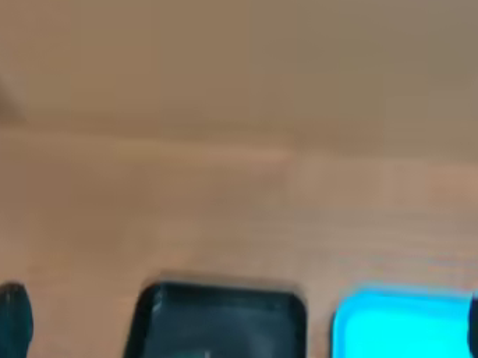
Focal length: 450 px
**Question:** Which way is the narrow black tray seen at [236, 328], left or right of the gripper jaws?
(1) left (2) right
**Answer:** (1)

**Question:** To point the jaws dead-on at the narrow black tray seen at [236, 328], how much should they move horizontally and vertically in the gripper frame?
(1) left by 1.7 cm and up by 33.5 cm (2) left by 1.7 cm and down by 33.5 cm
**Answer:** (2)

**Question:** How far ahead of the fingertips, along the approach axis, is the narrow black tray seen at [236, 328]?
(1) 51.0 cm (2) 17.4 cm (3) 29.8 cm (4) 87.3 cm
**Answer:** (3)

